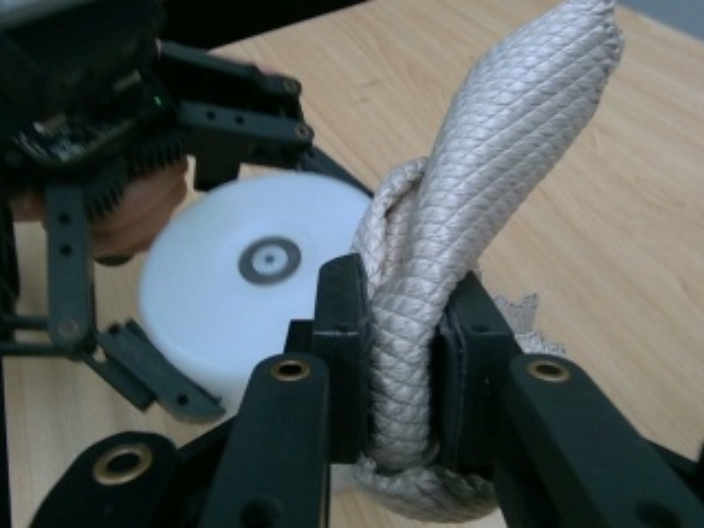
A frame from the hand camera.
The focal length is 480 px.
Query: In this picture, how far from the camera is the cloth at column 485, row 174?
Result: 8.1 cm.
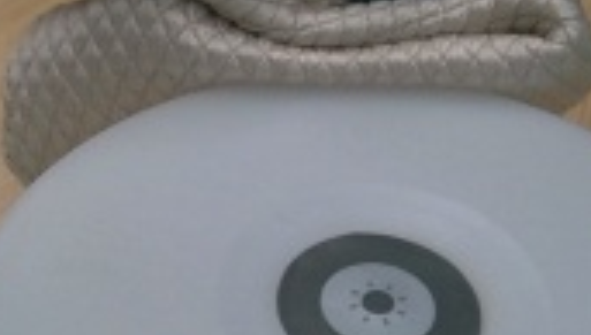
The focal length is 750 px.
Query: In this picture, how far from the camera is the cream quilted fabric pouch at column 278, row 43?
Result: 9.2 cm.
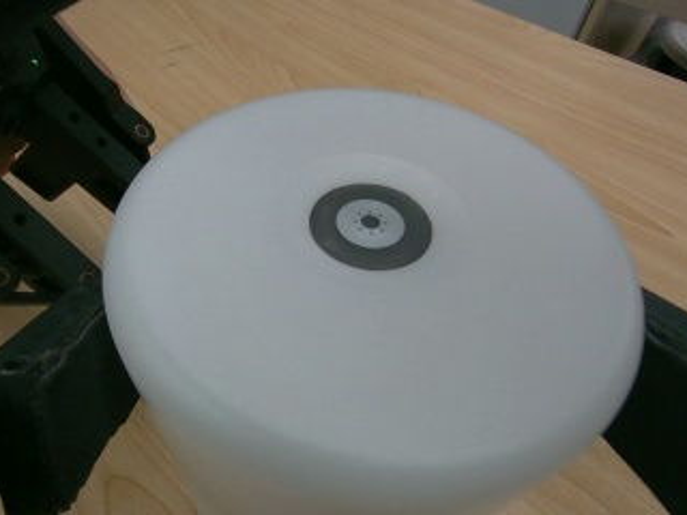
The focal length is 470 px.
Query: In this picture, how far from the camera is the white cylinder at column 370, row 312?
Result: 6.0 cm.
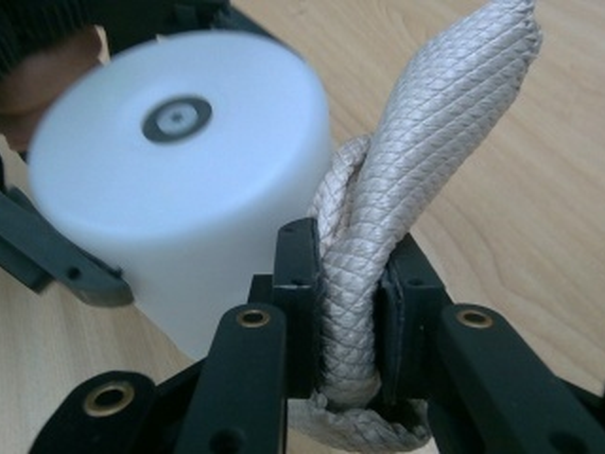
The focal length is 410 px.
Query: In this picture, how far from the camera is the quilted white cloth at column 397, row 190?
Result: 8.3 cm.
